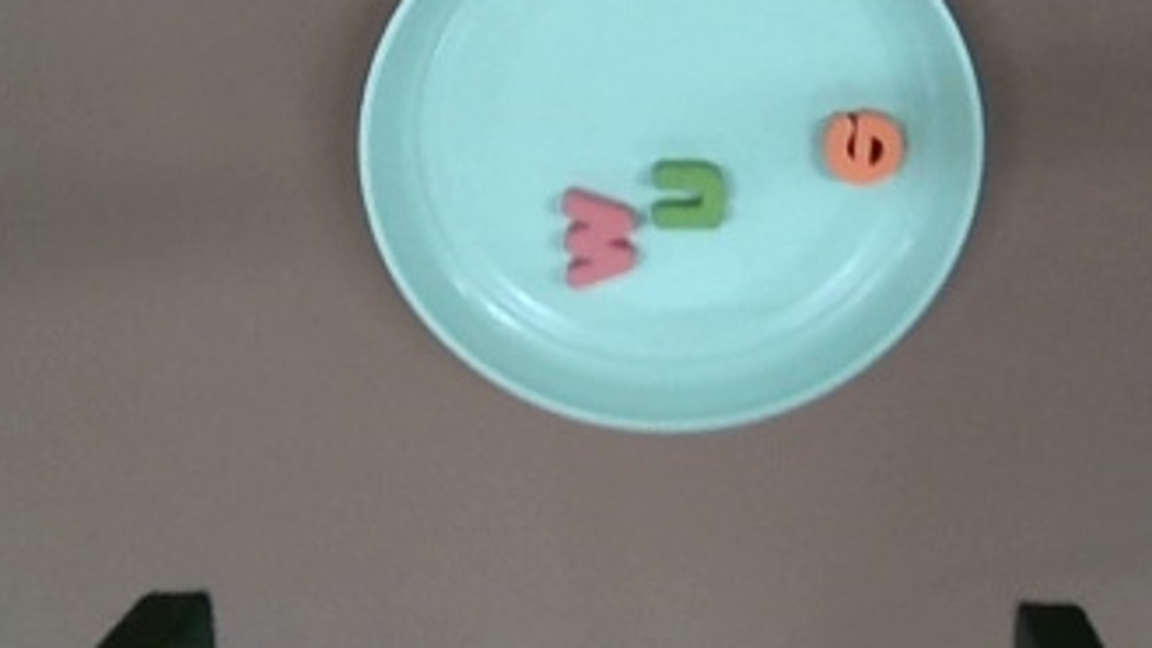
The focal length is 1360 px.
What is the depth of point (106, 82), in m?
0.443
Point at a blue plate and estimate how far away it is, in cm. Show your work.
Location: (642, 12)
Endpoints: (362, 145), (982, 145)
Size in pixels = 982 - 362 = 620 px
Physical size ≈ 19.8 cm
Distance from the camera = focal length × physical size / size in pixels = 1360 × 19.8 / 620 = 43.4 cm
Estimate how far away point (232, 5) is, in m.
0.435
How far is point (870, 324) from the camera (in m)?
0.467
